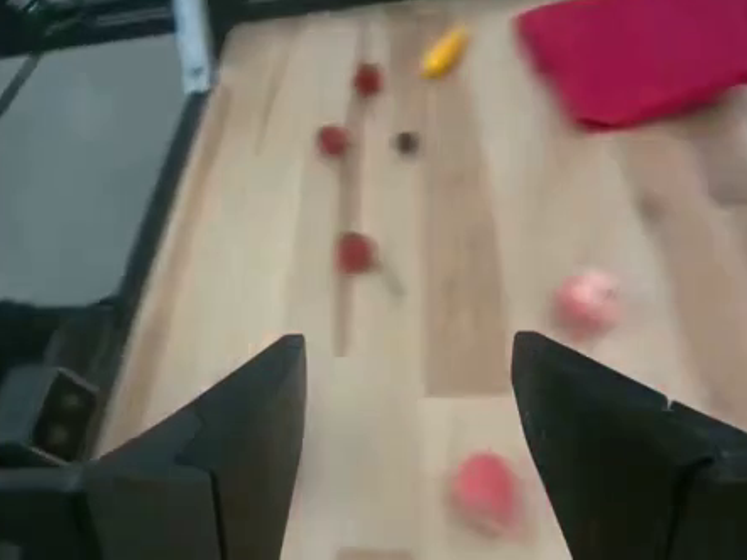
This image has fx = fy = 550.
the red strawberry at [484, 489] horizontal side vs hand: Right.
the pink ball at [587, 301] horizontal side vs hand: Right.
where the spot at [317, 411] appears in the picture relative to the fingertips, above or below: Below.
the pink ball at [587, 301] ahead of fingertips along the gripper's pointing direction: 0.164 m.
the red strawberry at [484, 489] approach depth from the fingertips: 0.093 m.
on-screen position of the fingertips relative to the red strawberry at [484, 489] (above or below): Above.
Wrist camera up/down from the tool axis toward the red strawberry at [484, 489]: Down.
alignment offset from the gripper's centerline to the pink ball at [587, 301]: Right: 0.109 m, down: 0.066 m.
